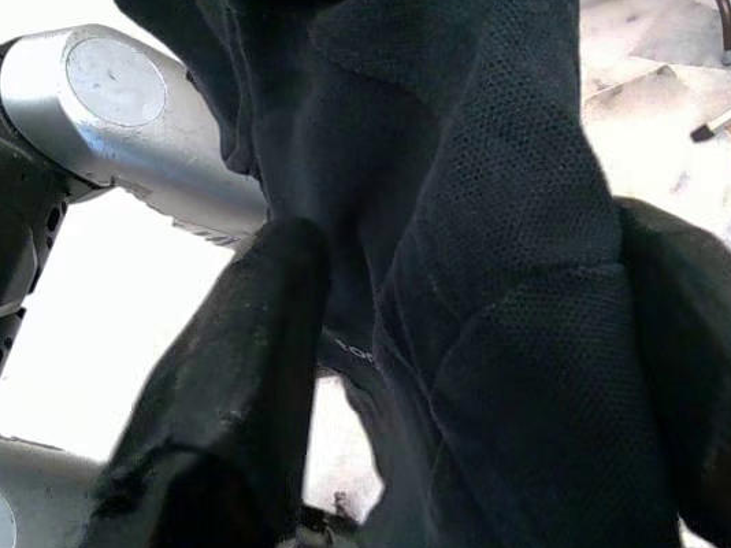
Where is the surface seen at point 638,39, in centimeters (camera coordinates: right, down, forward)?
(55.7, -47.9, 107.8)

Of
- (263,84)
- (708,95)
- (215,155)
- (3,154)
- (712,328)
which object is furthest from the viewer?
(708,95)

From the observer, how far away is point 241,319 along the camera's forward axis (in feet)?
0.21

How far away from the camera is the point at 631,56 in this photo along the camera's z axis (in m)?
1.06

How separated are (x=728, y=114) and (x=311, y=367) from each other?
3.611ft

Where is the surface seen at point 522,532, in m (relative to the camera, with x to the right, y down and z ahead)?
(0.021, 0.034, 0.074)

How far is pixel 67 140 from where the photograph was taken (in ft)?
0.90

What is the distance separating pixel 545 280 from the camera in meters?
0.07

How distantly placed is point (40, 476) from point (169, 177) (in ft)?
0.50

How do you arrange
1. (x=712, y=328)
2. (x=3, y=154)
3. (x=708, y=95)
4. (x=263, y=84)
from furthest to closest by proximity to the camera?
(x=708, y=95) > (x=3, y=154) > (x=263, y=84) > (x=712, y=328)

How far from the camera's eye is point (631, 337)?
6.8 cm

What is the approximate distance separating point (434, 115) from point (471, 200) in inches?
0.76

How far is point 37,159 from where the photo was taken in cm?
27.3

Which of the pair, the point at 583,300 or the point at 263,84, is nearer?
the point at 583,300

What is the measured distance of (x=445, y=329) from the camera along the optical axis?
0.07 metres

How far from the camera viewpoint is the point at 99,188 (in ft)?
1.00

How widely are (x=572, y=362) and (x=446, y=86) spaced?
0.131ft

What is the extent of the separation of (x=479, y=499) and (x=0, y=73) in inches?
11.90

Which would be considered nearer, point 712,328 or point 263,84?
point 712,328

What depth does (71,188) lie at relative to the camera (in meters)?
0.29

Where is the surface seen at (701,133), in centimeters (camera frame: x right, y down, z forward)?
(61.0, -25.4, 95.9)

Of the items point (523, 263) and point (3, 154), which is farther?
point (3, 154)
